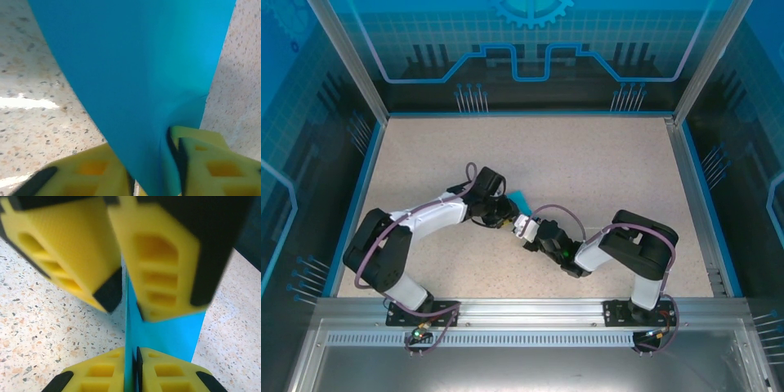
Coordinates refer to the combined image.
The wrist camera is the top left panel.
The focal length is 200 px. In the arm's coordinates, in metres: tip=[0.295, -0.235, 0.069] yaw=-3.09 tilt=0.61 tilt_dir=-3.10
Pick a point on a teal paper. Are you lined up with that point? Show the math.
Teal paper: pixel (140, 42)
Spot straight below the gripper: (109, 90)
Error right in the image ≈ 0.017 m
Error up in the image ≈ 0.035 m
Image right, in the arm's axes = (cos(yaw), sin(yaw)) = (cos(-3.09), sin(-3.09)) = (-0.999, -0.052)
Image up, in the arm's axes = (-sin(yaw), cos(yaw)) = (0.052, -0.999)
Move = error right × image right + error up × image up = 0.017 × (-0.999, -0.052) + 0.035 × (0.052, -0.999) = (-0.015, -0.036) m
Target = tip + move = (0.295, -0.235) + (-0.015, -0.036) = (0.280, -0.271) m
Distance to move = √((-0.015)² + (-0.036)²) = 0.039 m
Lined up (within 0.02 m)? 0.039 ≥ 0.02, so no
